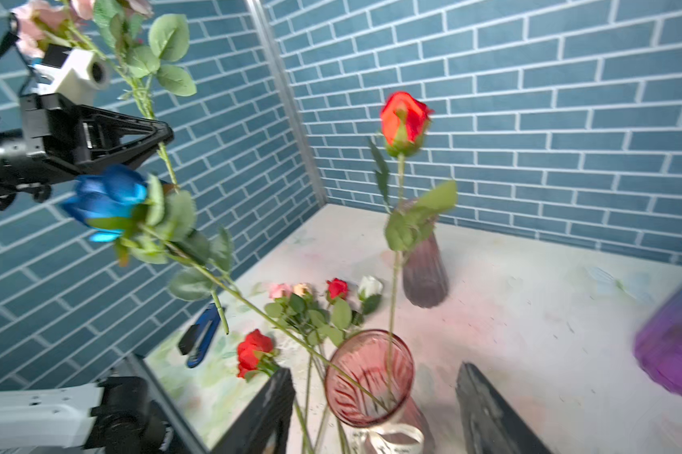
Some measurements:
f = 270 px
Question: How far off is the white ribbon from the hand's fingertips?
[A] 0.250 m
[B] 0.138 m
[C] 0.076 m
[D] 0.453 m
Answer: [A] 0.250 m

